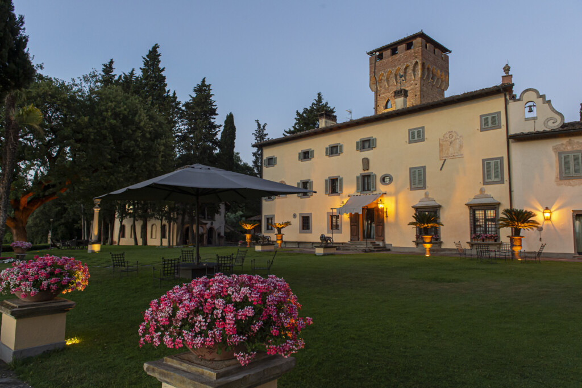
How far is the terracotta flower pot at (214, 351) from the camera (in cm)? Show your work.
Edges: (190, 350), (246, 350)
Physical span ≈ 35.7 cm
Apparent span = 246 − 190 = 56 px
Focal length ≈ 380 px
Distance from the camera = focal length × physical span ÷ apparent span = 380 × 35.7 ÷ 56 = 242.3 cm
